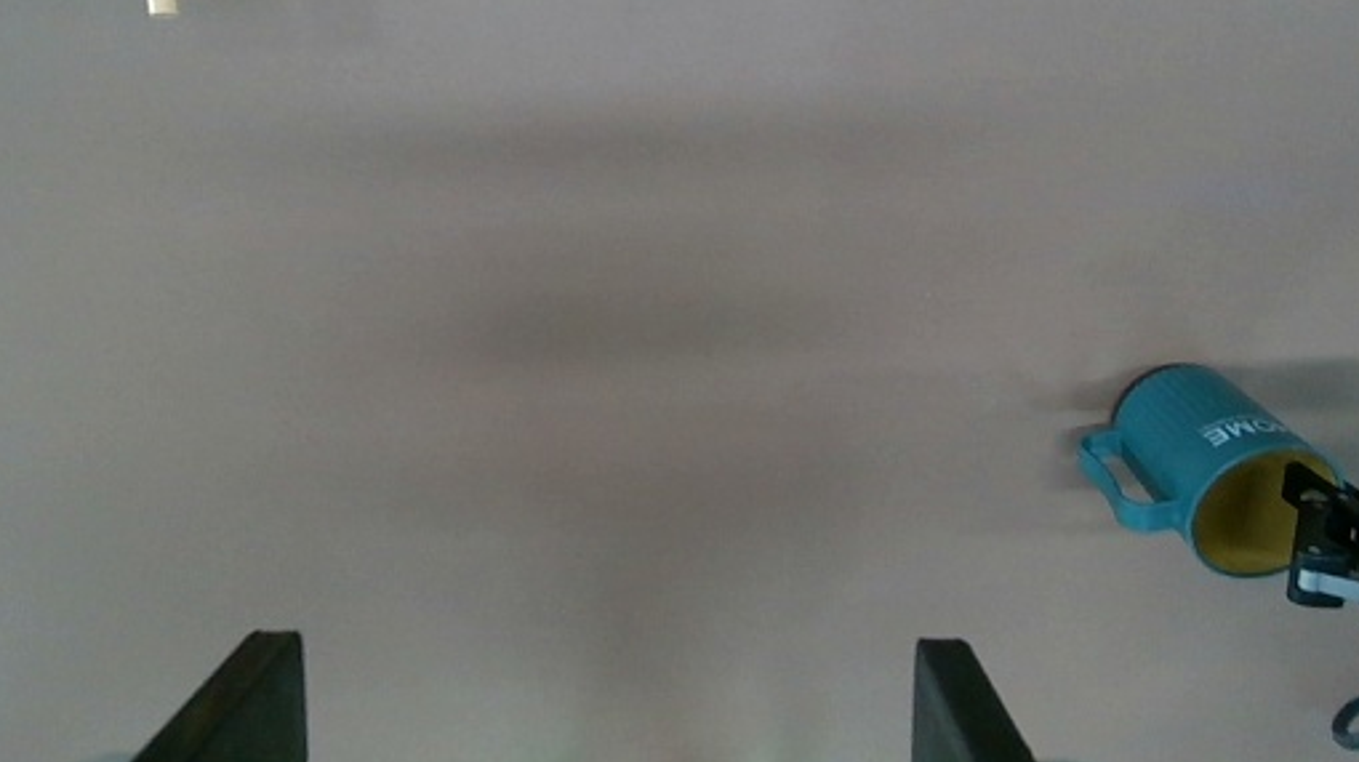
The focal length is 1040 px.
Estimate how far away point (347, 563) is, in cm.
62.2
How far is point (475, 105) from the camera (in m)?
0.533
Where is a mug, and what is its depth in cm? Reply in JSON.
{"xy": [1200, 448], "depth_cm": 52.1}
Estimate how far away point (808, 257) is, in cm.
56.6
